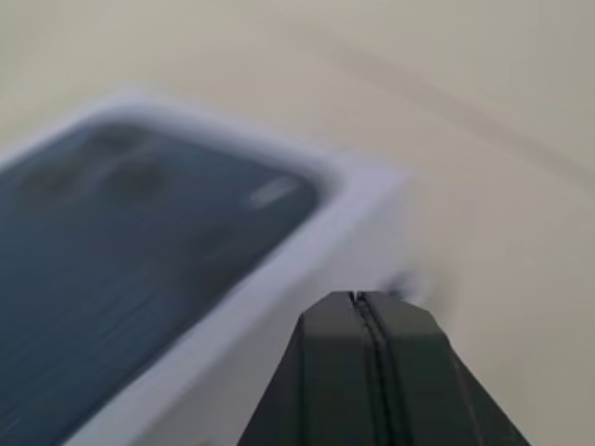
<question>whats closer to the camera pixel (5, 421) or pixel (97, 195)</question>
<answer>Pixel (5, 421), it seems.</answer>
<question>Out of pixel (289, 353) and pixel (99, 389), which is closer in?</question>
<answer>Closer: pixel (289, 353)</answer>
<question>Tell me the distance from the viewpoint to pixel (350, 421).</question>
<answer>Estimated at 6 cm.</answer>
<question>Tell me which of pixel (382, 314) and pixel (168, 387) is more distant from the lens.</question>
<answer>Pixel (168, 387), it's more distant.</answer>
